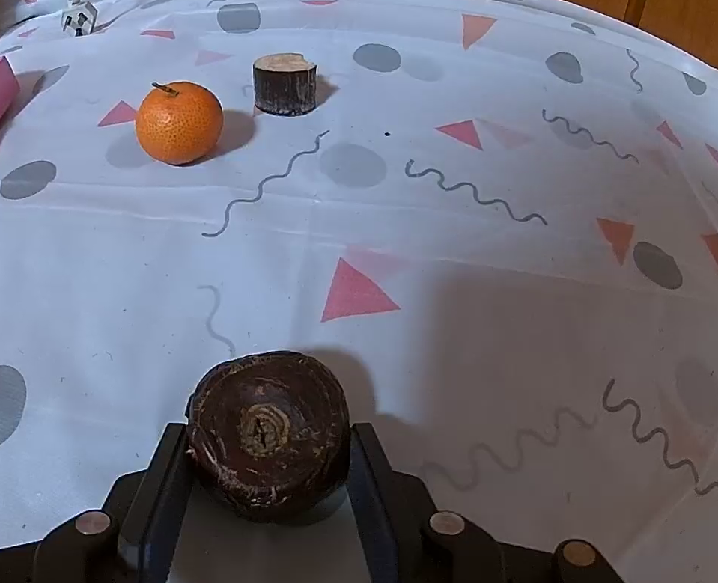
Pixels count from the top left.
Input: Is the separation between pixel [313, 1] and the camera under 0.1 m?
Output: No.
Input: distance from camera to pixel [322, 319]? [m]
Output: ~0.15 m.
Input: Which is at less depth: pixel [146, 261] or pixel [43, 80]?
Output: Pixel [146, 261].
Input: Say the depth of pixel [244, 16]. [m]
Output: ~0.27 m.
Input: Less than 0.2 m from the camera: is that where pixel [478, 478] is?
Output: Yes.
